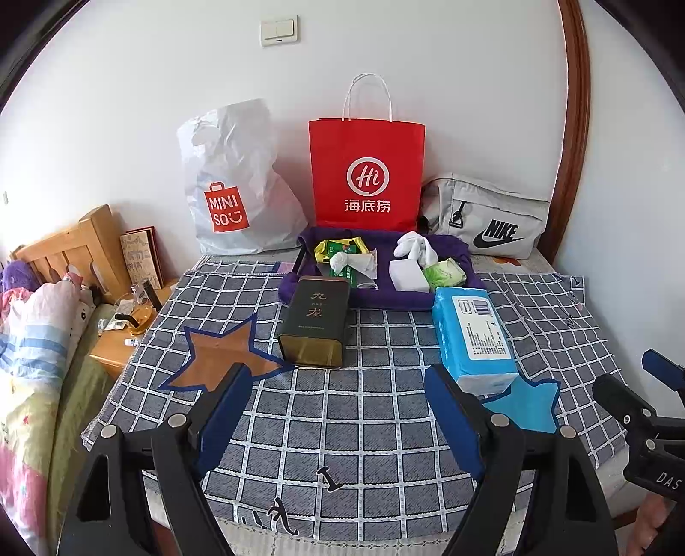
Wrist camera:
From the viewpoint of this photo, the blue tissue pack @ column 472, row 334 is 30.6 centimeters away.
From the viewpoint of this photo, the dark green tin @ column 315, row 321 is 32.1 centimeters away.
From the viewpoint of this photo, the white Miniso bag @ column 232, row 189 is 42.2 centimeters away.
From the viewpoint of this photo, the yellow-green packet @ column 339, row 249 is 49.5 centimeters away.
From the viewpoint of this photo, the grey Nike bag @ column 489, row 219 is 50.3 centimeters away.
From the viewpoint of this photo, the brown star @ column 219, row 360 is 34.5 centimeters away.
